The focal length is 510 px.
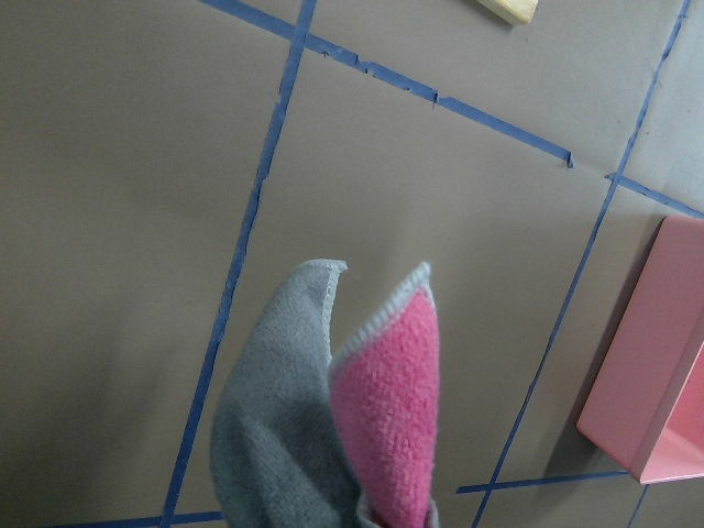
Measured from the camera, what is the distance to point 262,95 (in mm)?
353

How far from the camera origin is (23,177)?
302mm

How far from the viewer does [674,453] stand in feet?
2.25

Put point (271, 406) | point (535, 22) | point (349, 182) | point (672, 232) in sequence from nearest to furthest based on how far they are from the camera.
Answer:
point (271, 406) < point (349, 182) < point (535, 22) < point (672, 232)

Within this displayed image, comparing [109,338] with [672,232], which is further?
[672,232]

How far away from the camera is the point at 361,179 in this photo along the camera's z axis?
0.41 meters

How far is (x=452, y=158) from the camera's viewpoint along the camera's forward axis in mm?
448

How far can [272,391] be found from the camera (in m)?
0.19

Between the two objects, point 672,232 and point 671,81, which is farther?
point 672,232

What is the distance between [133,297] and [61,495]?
161mm

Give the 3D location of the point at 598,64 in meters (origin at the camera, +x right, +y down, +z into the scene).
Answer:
(0.238, -0.196, 0.494)

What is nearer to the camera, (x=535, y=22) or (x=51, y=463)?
(x=51, y=463)

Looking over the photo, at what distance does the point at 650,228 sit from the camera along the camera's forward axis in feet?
2.04

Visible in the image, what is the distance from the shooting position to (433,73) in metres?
0.41

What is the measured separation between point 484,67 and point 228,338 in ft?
1.01

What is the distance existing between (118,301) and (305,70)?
20.7 centimetres

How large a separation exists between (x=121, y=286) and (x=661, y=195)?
0.60 metres

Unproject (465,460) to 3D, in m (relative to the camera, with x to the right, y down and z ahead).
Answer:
(0.131, 0.224, 0.594)

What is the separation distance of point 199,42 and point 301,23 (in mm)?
72

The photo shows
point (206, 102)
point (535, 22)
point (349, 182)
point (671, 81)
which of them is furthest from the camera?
point (671, 81)

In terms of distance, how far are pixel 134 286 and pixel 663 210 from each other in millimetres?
603

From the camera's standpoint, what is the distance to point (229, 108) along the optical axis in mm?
346

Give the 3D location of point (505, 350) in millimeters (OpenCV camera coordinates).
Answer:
(169, 92, 566)
